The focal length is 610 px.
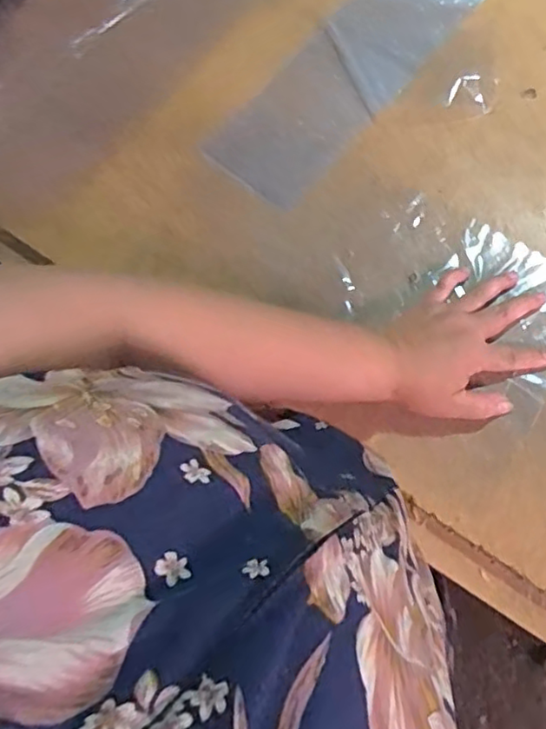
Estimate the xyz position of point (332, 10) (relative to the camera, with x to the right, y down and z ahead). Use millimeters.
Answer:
(63, -375, 588)

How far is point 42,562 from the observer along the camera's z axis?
232 mm

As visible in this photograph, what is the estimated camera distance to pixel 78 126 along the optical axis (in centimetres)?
60.4

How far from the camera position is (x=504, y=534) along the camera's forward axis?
46.8 centimetres

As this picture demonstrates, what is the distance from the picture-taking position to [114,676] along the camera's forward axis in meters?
0.231

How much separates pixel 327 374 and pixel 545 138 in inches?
12.49

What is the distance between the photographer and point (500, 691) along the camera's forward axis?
3.676 ft

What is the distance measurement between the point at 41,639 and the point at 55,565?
2.0cm

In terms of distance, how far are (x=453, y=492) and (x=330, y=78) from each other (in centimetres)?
40.7

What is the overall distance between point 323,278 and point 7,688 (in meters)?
0.379

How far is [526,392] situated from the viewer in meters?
0.474

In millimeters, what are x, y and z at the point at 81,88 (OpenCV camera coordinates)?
(-176, -278, 622)

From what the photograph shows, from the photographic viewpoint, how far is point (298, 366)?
0.416 m

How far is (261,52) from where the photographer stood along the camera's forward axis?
598mm

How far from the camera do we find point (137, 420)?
27.5cm

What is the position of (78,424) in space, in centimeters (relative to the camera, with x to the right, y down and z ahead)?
(-6.5, 1.7, 26.4)
